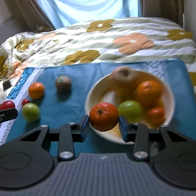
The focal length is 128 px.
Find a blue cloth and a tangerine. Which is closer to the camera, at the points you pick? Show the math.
Blue cloth: pixel (74, 112), depth ~ 32.2 cm
Tangerine: pixel (104, 116), depth ~ 13.0 cm
Depths: 13.0 < 32.2
Closer: tangerine
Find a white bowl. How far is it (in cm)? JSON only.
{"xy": [172, 102], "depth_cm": 24.7}
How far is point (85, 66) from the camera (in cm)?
44.9
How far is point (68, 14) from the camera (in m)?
1.48
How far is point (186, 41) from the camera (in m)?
0.70
